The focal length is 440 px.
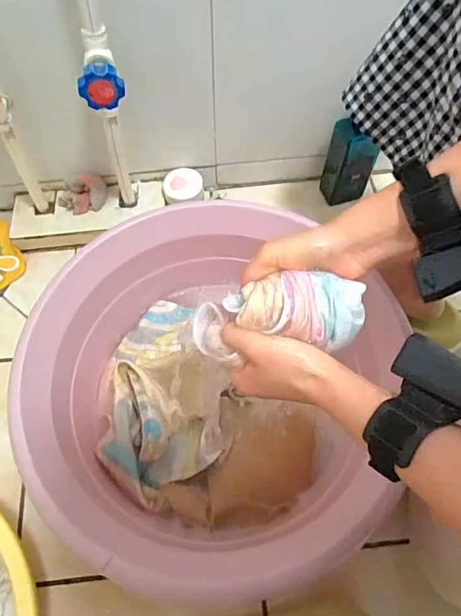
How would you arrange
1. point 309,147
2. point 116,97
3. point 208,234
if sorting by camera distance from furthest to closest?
point 309,147
point 208,234
point 116,97

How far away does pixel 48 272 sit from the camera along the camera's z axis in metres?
0.754

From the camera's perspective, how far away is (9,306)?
0.731 meters

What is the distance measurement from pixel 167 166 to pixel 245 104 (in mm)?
185

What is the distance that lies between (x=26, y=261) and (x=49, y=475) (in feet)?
1.472

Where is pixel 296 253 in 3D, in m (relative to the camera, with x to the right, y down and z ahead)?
(0.055, -0.046, 0.372)

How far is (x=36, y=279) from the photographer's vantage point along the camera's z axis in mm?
747

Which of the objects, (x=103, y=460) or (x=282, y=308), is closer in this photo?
(x=282, y=308)

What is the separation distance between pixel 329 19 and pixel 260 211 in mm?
264

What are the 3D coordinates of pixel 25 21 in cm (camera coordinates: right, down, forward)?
(-26.5, -36.9, 55.4)

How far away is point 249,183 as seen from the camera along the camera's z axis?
2.799 feet

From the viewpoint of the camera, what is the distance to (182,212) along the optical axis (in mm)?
593

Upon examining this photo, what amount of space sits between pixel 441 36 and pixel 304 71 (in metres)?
0.235

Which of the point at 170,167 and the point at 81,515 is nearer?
the point at 81,515

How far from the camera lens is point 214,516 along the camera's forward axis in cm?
54.2

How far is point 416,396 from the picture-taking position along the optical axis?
313 mm

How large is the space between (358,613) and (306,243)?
403 mm

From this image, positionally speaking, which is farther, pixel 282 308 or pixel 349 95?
pixel 349 95

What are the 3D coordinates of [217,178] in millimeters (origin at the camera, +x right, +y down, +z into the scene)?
(-26, -246, 831)

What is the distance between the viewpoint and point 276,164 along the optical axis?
0.816m

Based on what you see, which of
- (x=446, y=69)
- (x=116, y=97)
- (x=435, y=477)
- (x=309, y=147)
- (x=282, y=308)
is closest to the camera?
(x=435, y=477)

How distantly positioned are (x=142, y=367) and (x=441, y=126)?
0.465 meters

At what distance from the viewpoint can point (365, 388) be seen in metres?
0.335
